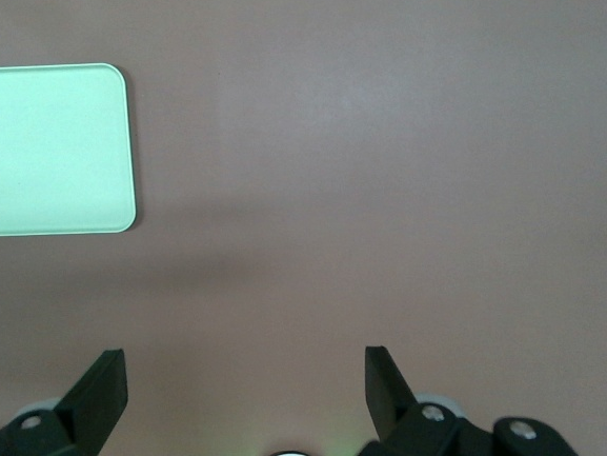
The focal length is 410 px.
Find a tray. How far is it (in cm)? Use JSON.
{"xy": [33, 158], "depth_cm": 65.2}
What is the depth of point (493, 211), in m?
0.653
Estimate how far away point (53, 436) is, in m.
0.097
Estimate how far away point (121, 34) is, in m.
0.624
